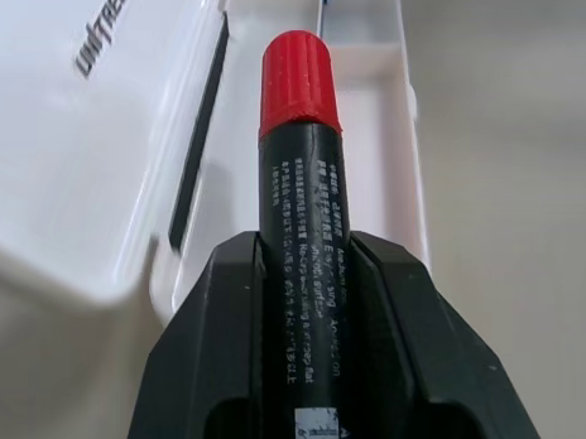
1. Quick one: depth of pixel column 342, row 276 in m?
About 0.082 m
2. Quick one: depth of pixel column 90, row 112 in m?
About 0.157 m
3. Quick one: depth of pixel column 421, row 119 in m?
About 0.207 m
